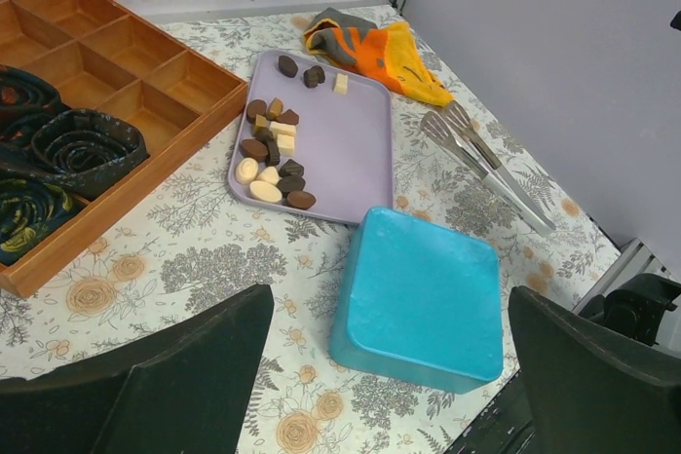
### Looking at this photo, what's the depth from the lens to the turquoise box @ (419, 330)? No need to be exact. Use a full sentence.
The z-distance from the camera to the turquoise box is 0.44 m.

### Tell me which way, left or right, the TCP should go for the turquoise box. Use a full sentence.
The side of the gripper that the turquoise box is on is the right.

